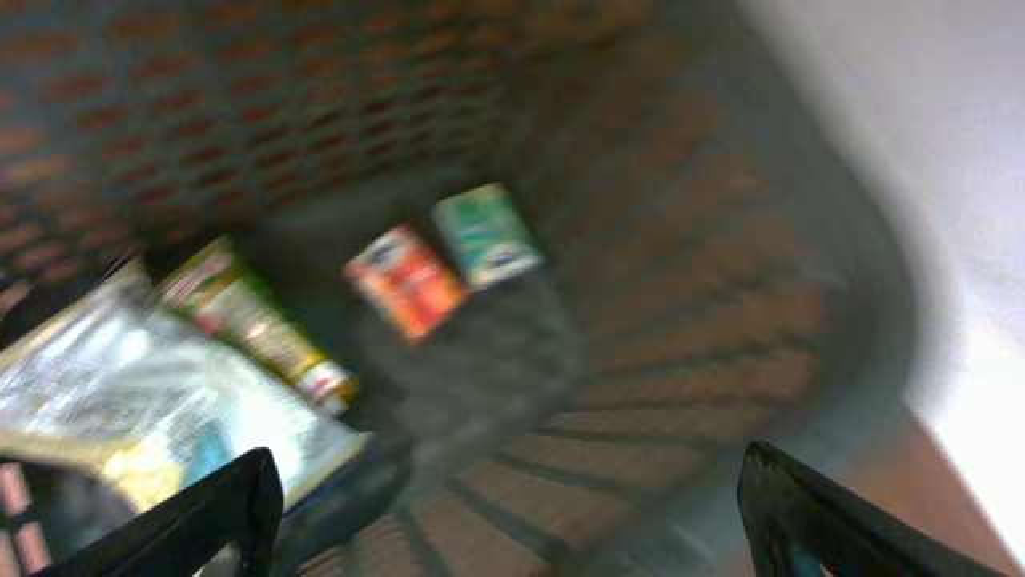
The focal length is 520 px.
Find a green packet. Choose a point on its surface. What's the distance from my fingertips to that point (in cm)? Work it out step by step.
Where the fingertips would meet: pixel (507, 474), depth ≈ 9.5 cm
Green packet: pixel (212, 290), depth ≈ 34.6 cm
Forward = object depth - fingertip depth = 34.6 - 9.5 = 25.1 cm
Right of the fingertips ≈ -20.0 cm
Down from the fingertips ≈ -3.3 cm
Distance = sqrt(forward^2 + right^2 + down^2) = sqrt(25.1^2 + (-20.0)^2 + (-3.3)^2) = 32.3 cm
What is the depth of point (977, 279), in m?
0.458
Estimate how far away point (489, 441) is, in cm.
38.6
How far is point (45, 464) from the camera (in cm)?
31.5
